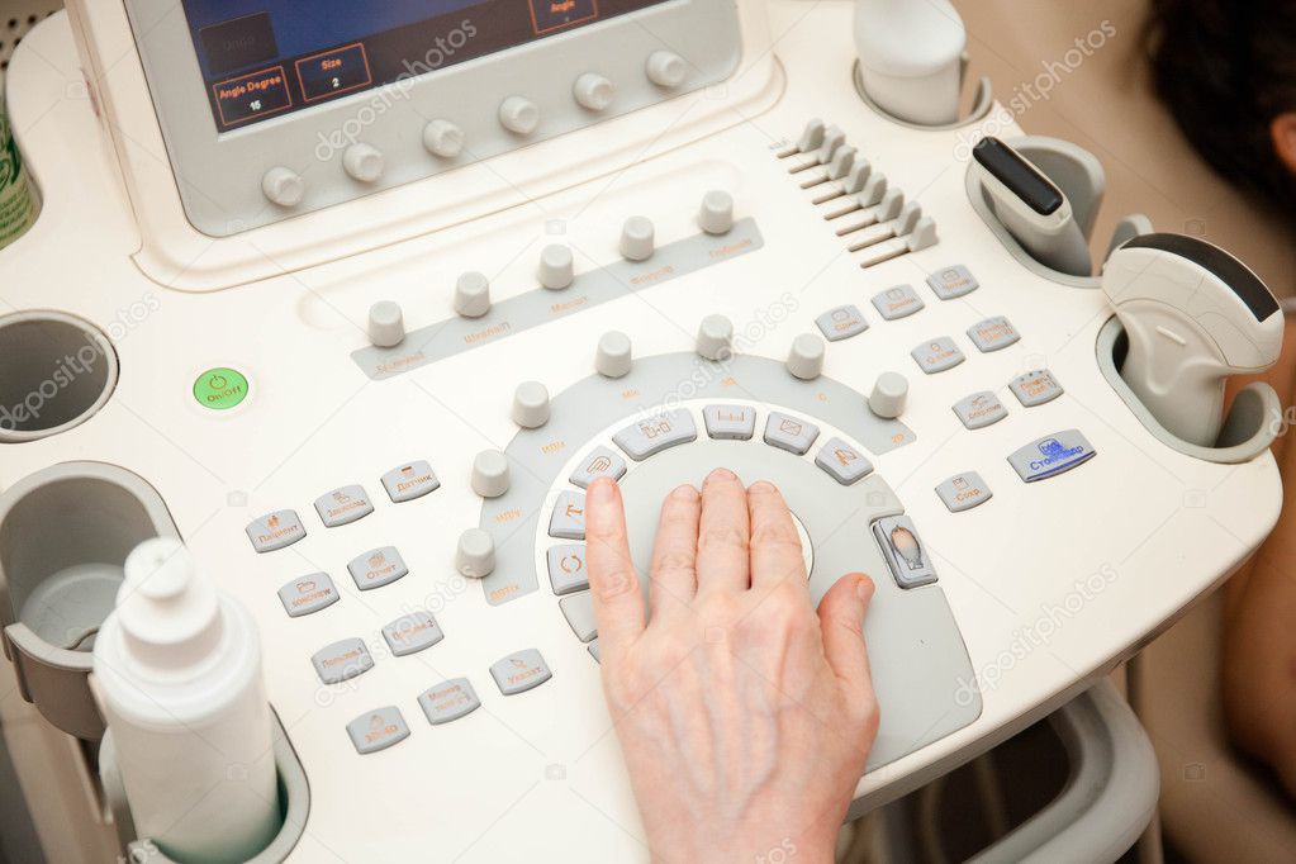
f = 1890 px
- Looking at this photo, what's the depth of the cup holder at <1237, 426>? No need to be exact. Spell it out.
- Eighty centimetres
